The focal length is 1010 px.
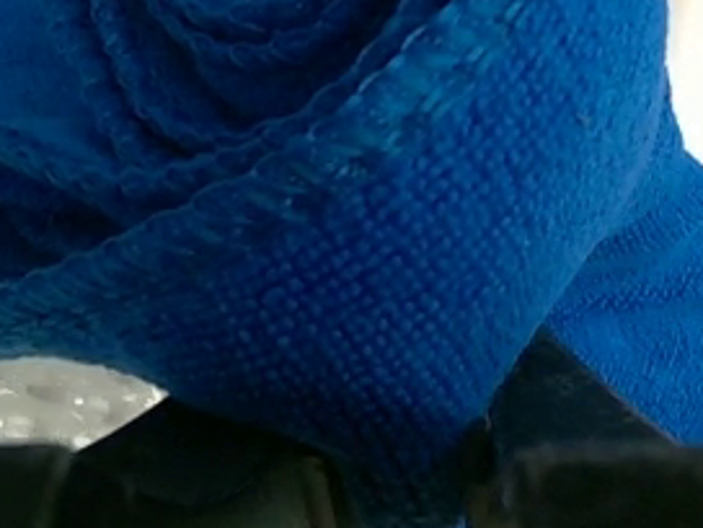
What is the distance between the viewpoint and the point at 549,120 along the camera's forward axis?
0.076m

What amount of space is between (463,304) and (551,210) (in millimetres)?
11

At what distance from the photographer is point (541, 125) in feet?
0.247

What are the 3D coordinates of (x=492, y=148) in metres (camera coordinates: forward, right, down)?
(0.074, 0.010, -0.009)

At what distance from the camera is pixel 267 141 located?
2.92 inches

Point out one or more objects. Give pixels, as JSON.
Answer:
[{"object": "blue towel", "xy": [324, 86]}]

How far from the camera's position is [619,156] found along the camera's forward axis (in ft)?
0.278

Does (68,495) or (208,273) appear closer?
(68,495)

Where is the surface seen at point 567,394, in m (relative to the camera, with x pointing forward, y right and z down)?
(0.088, 0.019, 0.011)

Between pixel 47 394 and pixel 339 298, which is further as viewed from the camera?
pixel 47 394

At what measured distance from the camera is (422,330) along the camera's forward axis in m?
0.077

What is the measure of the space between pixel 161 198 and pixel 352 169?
18 mm

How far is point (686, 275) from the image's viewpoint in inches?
5.25

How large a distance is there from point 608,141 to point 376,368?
0.027m

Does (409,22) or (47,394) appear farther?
(47,394)

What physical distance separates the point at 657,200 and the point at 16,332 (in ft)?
0.244

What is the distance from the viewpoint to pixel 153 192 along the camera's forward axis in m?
0.080

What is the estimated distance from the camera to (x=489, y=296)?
79mm
